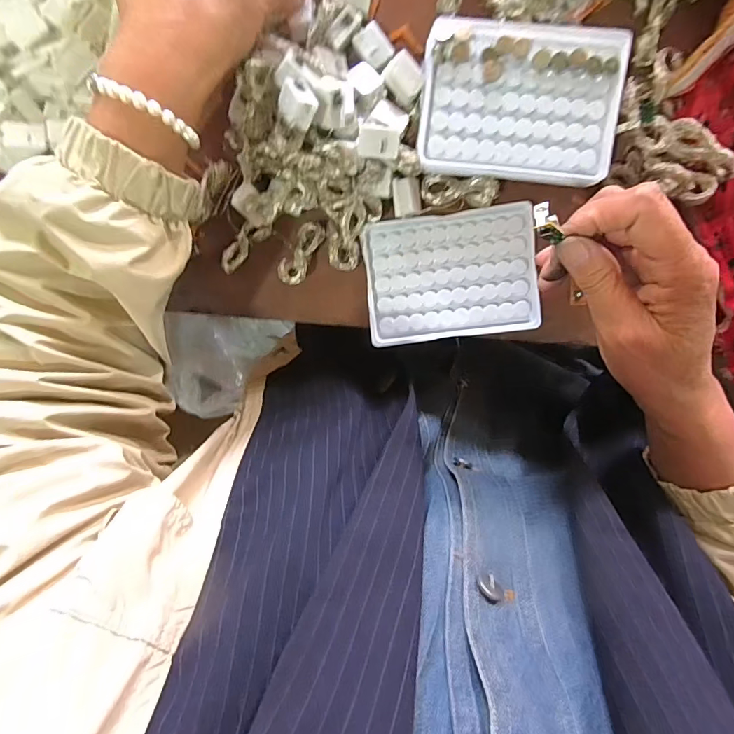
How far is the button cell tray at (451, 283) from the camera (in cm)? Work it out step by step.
Edge pixels: (366, 284), (535, 265)
True span ≈ 13.1 cm
Apparent span = √((535 - 366)² + (284 - 265)²) = 170 px
Focal length ≈ 440 px
Depth = focal length × true span / apparent span = 440 × 13.1 / 170 = 33.9 cm
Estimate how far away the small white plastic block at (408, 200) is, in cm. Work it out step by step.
Edge pixels: (405, 177), (405, 217)
True span ≈ 3.0 cm
Apparent span = 217 - 177 = 40 px
Depth = focal length × true span / apparent span = 440 × 3.0 / 40 = 33.0 cm
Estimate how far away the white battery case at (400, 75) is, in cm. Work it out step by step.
Edge pixels: (388, 62), (419, 95)
True span ≈ 3.1 cm
Apparent span = √((419 - 388)² + (95 - 62)²) = 45 px
Depth = focal length × true span / apparent span = 440 × 3.1 / 45 = 30.3 cm
